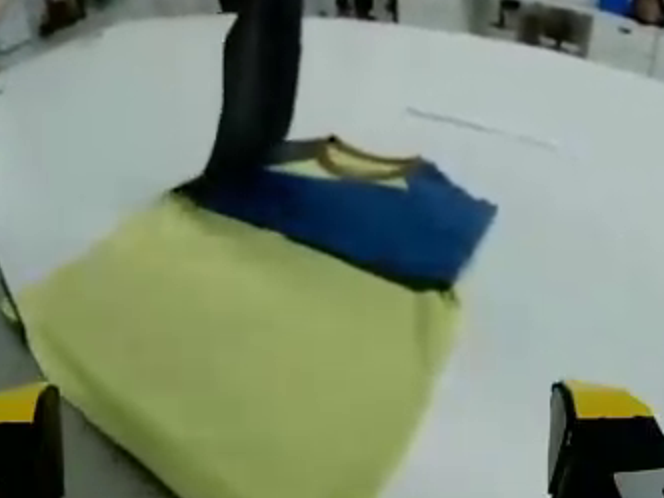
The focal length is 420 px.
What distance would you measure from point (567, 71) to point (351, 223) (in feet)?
2.52

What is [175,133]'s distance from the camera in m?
0.62

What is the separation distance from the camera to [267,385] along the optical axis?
29.3 centimetres

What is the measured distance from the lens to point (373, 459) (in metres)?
0.25

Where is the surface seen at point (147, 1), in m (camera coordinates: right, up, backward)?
(-1.604, 2.144, -2.980)

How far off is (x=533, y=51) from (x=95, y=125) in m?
1.05

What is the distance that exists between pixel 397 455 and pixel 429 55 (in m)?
0.88

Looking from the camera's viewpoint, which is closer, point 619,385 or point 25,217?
point 619,385

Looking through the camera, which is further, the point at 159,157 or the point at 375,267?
the point at 159,157

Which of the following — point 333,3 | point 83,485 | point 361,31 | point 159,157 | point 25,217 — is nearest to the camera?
point 83,485

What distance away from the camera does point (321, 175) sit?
1.637 ft

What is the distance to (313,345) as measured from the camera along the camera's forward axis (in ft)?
1.05

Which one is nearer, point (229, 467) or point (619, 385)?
point (229, 467)

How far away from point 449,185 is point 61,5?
7.32 m

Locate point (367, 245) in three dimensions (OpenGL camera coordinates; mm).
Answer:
(33, 4, -398)

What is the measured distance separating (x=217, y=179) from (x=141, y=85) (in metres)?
0.52

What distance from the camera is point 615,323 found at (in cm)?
31.3

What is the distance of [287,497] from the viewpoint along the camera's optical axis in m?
0.23

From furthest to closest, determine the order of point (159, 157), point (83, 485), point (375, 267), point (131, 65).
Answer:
1. point (131, 65)
2. point (159, 157)
3. point (375, 267)
4. point (83, 485)

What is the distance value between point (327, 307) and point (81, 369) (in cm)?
21.3

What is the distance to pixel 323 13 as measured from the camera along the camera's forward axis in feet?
9.81

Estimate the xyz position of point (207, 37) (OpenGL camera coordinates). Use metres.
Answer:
(-0.376, 0.640, -1.131)

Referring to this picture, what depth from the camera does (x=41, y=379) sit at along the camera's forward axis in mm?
285
